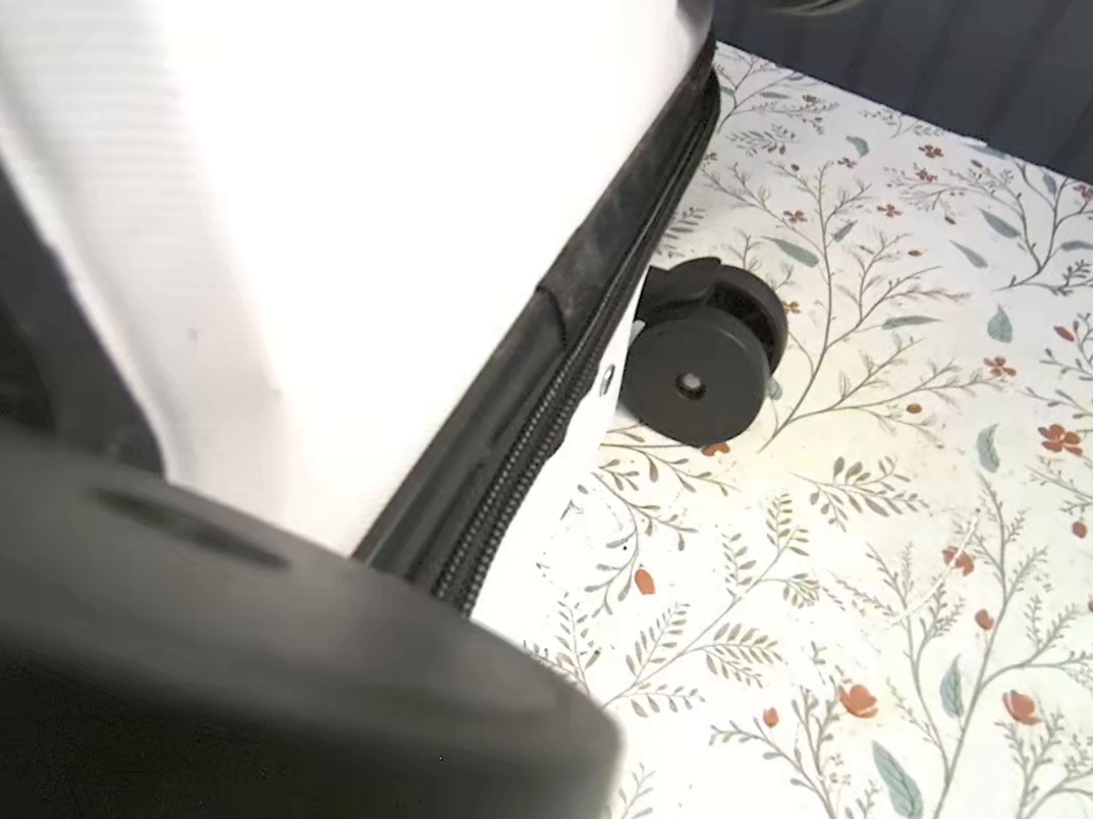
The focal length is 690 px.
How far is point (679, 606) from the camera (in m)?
0.252
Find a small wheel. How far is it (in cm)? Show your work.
Position in the image: (696, 365)
Endpoints: (666, 435), (727, 312)
Span in the image = √((727 − 666)² + (435 − 312)²) = 137 px
Physical span ≈ 5.4 cm
Distance from the camera = focal length × physical span / span in the image = 690 × 5.4 / 137 = 27.2 cm
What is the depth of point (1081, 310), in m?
0.370
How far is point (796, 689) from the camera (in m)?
0.236
